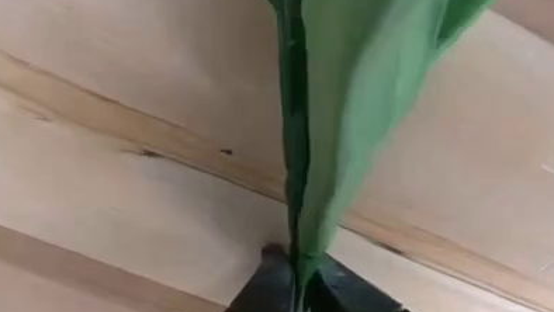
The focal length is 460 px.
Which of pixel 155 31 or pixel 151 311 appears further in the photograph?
pixel 151 311

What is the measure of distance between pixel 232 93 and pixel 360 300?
0.140 ft

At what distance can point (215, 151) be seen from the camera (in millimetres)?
90

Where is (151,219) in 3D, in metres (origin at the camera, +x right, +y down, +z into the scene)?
(-0.028, 0.014, 0.099)

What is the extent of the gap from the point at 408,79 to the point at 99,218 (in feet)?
0.233

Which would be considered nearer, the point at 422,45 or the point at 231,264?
the point at 422,45

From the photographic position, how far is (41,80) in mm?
84

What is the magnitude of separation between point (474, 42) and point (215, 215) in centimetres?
5.9

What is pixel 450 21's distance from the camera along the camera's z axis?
0.070 meters

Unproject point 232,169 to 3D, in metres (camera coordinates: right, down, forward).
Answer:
(-0.009, 0.003, 0.092)

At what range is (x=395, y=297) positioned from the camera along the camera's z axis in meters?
0.108

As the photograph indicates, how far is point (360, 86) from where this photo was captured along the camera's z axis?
0.071 metres

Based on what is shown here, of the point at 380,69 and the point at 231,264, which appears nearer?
the point at 380,69

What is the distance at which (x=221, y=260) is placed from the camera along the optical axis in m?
0.105

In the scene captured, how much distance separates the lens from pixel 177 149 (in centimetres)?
9.0

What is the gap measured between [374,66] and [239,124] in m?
0.028

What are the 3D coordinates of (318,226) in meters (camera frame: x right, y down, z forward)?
(0.008, 0.014, 0.092)

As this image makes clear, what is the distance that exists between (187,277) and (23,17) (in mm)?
65

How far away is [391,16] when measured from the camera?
0.065m

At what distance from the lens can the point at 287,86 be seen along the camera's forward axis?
0.080 m

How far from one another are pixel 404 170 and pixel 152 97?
50 mm
